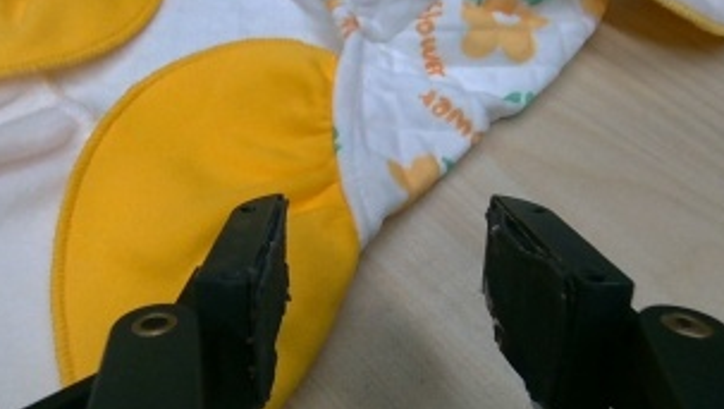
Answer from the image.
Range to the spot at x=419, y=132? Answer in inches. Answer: From where the picture was taken, the spot at x=419, y=132 is about 5.9 in away.
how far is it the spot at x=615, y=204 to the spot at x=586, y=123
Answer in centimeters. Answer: Straight-line distance, the spot at x=615, y=204 to the spot at x=586, y=123: 2.9 cm.
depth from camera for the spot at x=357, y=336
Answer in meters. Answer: Along the camera's viewing axis, the spot at x=357, y=336 is 0.130 m out.
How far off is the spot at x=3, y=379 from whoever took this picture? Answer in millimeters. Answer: Looking through the camera, the spot at x=3, y=379 is about 115 mm away.
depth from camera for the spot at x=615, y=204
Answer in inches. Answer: Along the camera's viewing axis, the spot at x=615, y=204 is 6.1 in out.
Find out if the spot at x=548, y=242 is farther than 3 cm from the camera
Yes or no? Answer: yes
